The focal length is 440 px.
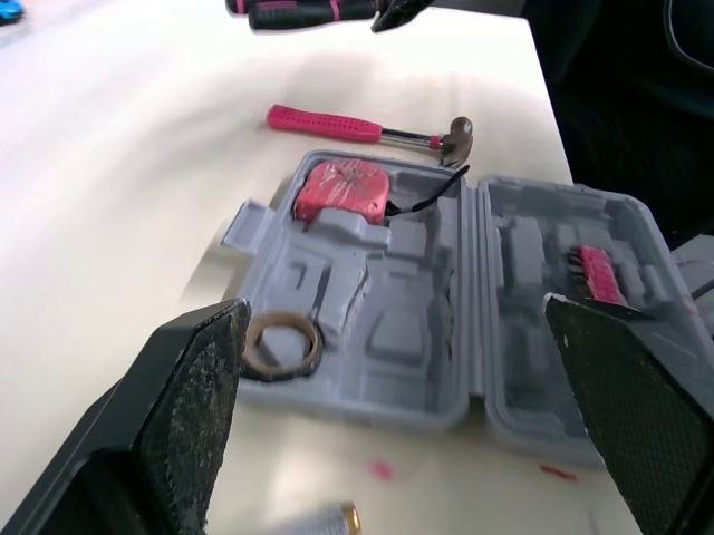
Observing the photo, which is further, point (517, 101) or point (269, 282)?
point (517, 101)

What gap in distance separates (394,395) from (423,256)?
99 millimetres

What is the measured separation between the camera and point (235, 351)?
93mm

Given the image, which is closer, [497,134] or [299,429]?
[299,429]

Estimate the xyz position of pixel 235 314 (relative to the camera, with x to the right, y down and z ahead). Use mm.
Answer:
(-26, 10, 94)

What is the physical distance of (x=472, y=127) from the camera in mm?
384

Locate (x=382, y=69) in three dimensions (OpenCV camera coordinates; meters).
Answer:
(0.025, -0.219, 0.486)

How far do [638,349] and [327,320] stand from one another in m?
0.17

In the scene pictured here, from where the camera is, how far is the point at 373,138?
0.38 m

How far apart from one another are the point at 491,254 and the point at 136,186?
0.854 ft

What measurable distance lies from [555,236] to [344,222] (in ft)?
0.45

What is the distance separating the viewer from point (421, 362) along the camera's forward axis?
0.22 meters

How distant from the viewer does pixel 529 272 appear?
26.0 cm

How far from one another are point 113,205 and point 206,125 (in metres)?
0.12

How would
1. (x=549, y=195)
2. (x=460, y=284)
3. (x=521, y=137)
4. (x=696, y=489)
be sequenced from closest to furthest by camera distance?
1. (x=696, y=489)
2. (x=460, y=284)
3. (x=549, y=195)
4. (x=521, y=137)

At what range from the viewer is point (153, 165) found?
347 millimetres

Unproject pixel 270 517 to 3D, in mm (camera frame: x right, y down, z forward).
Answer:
(-36, 101, 176)

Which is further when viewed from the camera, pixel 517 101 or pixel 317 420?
pixel 517 101

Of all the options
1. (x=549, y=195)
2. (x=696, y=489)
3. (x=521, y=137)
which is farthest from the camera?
(x=521, y=137)

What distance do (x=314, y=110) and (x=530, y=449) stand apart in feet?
1.13

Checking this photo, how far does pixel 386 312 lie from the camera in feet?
0.81

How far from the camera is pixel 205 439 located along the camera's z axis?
0.242 feet

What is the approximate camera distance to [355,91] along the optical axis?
44.7 cm
